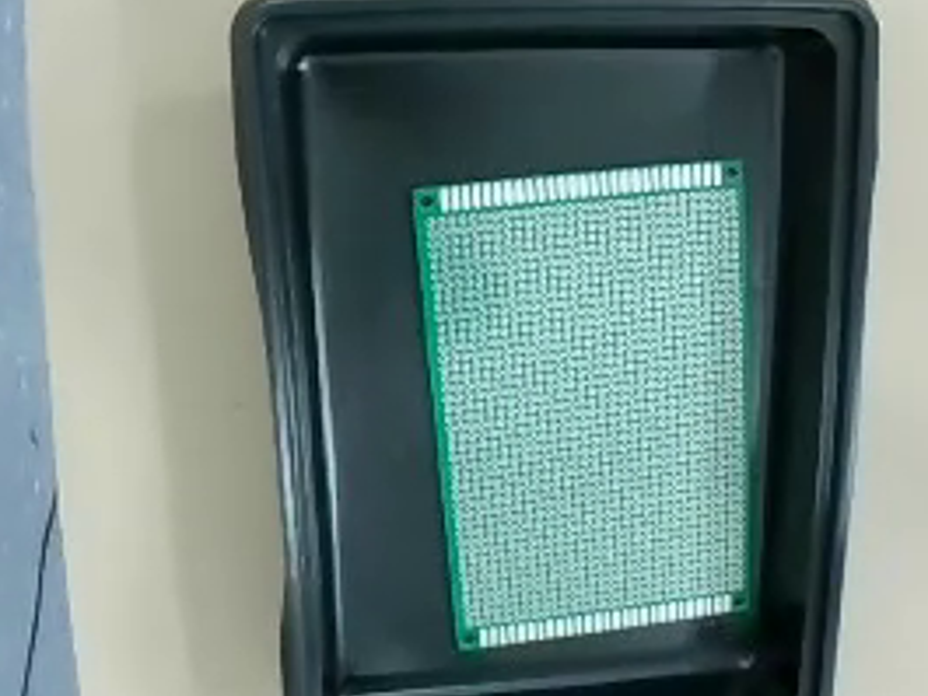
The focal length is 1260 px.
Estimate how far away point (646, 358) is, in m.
0.301
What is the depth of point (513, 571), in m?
0.319
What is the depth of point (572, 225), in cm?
28.9
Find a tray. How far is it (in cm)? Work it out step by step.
Location: (845, 334)
Edges: (271, 394), (859, 379)
Size in pixels = sqrt((859 - 271)**2 + (394 - 379)**2) = 588 px
Physical size ~ 13.3 cm
Distance = focal length * physical size / size in pixels = 1260 * 13.3 / 588 = 28.5 cm
